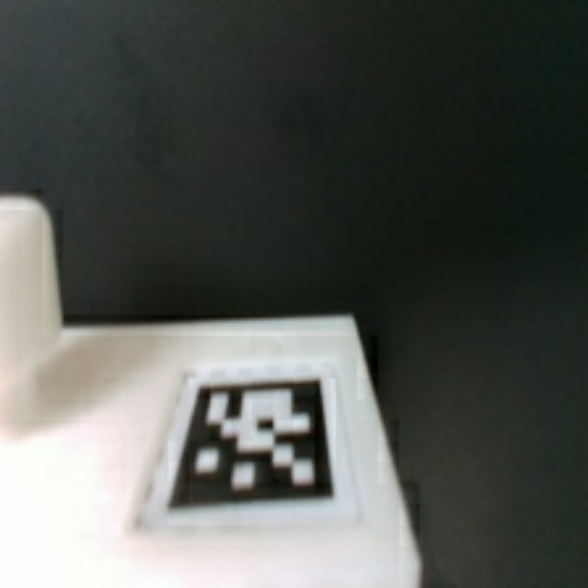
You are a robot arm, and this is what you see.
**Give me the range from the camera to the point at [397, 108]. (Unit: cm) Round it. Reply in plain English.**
That's 9 centimeters.

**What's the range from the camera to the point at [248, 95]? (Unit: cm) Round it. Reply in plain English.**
Maybe 8 centimeters.

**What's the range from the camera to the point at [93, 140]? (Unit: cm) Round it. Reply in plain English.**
Roughly 8 centimeters.

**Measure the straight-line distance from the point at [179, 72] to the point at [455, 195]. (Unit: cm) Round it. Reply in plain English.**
Straight line: 6 centimeters.

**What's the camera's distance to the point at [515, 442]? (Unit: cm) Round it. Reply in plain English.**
Maybe 10 centimeters.

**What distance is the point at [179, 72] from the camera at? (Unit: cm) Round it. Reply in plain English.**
Roughly 8 centimeters.

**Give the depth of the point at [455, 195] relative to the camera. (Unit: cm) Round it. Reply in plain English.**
About 9 centimeters.

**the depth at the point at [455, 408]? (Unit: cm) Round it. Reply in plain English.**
Roughly 10 centimeters from the viewpoint.

